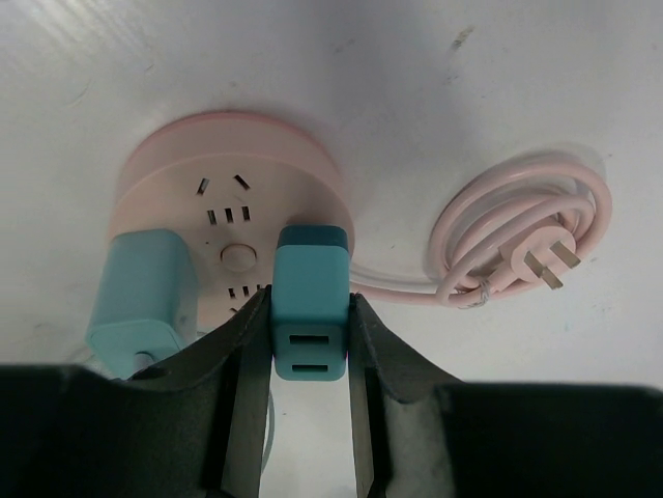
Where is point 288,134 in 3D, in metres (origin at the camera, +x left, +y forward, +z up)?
(0.016, 0.154, 0.045)

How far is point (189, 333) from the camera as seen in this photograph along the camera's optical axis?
15.3cm

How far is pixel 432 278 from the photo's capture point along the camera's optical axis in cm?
25.1

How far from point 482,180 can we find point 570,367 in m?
0.300

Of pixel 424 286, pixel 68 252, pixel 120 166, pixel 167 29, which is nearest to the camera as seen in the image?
pixel 167 29

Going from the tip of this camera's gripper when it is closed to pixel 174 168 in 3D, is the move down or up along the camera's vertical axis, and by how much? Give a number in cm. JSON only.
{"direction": "up", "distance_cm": 4.5}

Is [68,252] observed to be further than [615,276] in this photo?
No

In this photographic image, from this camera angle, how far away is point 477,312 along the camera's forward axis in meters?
0.290

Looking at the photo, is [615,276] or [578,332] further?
[578,332]

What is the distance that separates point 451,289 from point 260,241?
13.2 centimetres

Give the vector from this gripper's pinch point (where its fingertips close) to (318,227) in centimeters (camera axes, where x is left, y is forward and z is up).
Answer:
(-0.2, -0.5, 2.6)

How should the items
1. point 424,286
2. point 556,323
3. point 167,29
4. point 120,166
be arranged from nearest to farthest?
point 167,29
point 120,166
point 424,286
point 556,323

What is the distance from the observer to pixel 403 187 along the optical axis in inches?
7.66

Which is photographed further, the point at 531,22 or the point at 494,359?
the point at 494,359

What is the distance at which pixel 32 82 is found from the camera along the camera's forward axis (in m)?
0.133

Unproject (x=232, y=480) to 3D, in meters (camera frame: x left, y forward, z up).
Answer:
(0.020, 0.082, -0.047)

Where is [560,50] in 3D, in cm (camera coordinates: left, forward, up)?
(-9.2, 15.9, 8.0)

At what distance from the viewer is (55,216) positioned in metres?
0.171

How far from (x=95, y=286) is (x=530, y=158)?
22.6 centimetres

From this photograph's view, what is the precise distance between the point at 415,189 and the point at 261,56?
9.4 cm

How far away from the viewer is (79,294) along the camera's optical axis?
205 millimetres

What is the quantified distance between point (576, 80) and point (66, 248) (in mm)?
236

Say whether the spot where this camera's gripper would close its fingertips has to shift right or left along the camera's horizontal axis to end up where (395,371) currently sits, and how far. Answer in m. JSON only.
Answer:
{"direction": "right", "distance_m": 0.019}

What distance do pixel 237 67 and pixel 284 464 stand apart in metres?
0.425

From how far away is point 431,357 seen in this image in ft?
1.074

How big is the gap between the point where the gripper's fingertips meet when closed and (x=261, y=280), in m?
0.034

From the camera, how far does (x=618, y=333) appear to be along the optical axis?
0.363m
